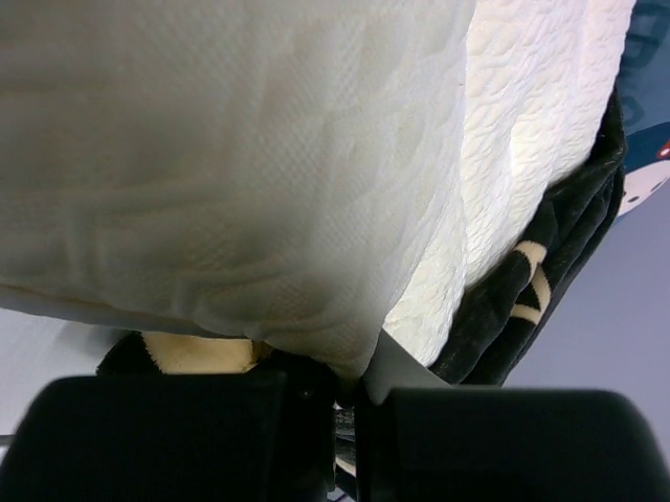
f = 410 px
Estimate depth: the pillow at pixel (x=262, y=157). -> Roughly 0.07 metres
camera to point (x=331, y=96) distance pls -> Roughly 0.08 metres
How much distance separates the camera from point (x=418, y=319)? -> Roughly 0.19 metres
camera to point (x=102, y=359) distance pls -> Roughly 0.17 metres
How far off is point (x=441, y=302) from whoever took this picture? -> Roughly 0.21 metres
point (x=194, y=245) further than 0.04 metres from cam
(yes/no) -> Yes
